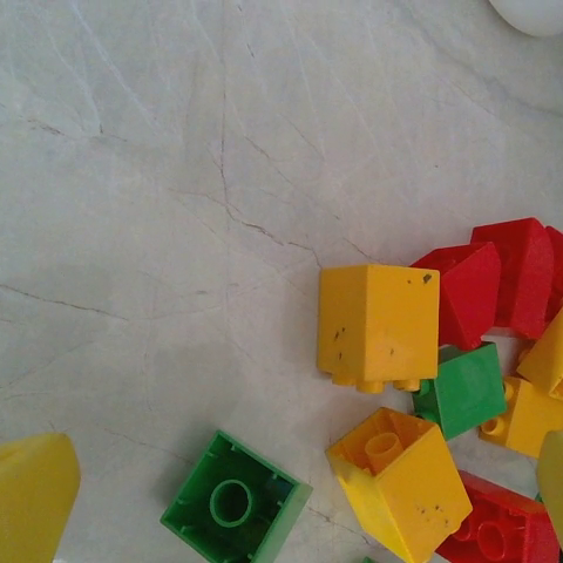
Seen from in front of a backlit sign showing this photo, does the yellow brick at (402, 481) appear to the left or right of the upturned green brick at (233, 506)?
Right.

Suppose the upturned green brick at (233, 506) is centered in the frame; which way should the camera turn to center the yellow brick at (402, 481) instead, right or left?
Right.

